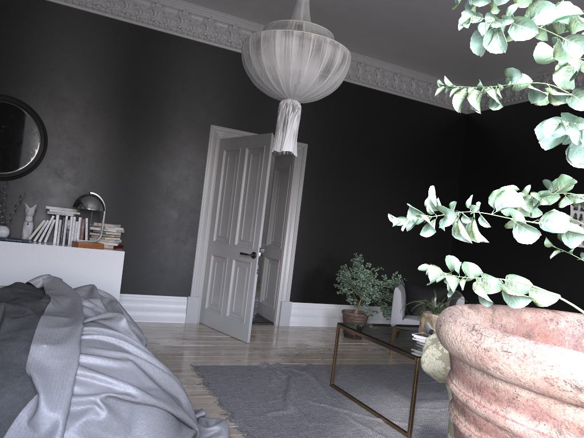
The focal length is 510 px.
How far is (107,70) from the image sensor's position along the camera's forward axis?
19.3ft

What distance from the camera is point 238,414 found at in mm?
3511

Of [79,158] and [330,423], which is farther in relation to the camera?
[79,158]

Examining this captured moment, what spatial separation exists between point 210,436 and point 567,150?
299cm

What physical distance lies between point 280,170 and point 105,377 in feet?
17.8

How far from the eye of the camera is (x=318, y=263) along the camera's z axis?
283 inches

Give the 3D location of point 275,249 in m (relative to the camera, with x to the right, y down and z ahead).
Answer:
(-0.24, 0.29, 7.21)

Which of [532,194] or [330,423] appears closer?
[532,194]

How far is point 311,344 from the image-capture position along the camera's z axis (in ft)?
19.8

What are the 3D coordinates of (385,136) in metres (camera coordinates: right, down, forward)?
(1.39, -1.39, 7.56)

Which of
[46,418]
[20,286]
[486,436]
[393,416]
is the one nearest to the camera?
[486,436]

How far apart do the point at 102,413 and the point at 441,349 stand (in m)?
1.47

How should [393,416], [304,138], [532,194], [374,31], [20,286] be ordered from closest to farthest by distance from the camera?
[532,194]
[20,286]
[393,416]
[374,31]
[304,138]

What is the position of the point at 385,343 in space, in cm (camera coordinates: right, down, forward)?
(70, 85, 378)

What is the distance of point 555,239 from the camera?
257 inches

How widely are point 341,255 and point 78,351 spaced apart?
5.30 meters

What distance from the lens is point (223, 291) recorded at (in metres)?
6.11

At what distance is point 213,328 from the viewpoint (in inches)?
246

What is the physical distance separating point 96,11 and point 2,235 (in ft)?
8.92

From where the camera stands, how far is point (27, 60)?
5.53 meters

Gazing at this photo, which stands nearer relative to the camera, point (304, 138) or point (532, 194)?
point (532, 194)

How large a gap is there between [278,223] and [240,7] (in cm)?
289

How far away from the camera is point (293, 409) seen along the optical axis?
371cm
